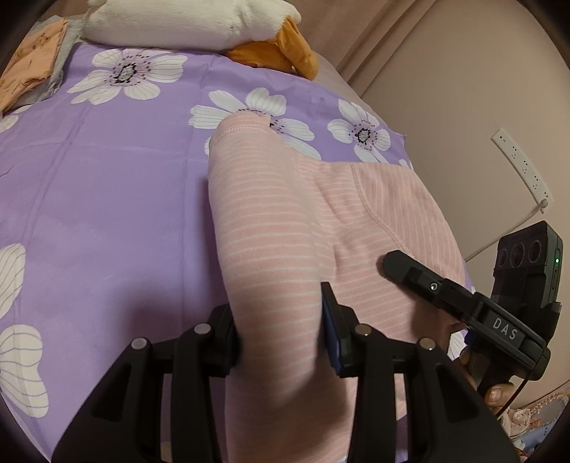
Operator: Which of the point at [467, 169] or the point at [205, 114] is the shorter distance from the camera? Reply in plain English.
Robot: The point at [205, 114], by the look of it.
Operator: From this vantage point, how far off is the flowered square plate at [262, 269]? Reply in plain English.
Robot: This photo doesn't show any flowered square plate.
